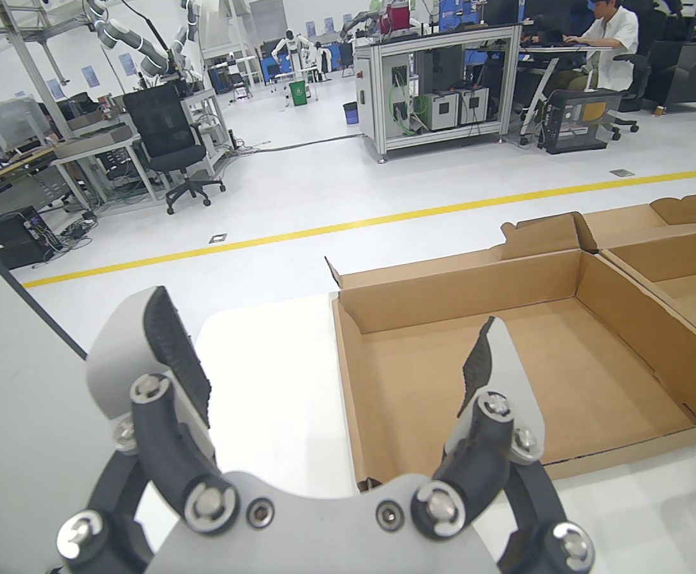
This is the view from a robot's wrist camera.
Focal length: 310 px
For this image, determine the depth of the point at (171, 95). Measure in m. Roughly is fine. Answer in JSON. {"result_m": 2.61}
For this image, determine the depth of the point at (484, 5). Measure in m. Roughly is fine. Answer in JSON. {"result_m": 2.84}
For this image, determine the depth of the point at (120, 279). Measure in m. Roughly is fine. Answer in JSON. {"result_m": 2.01}
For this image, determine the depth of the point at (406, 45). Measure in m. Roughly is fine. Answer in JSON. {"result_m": 2.59}
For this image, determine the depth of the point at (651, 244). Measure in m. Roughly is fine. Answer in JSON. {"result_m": 0.39}
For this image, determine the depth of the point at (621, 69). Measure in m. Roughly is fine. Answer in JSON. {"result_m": 2.56}
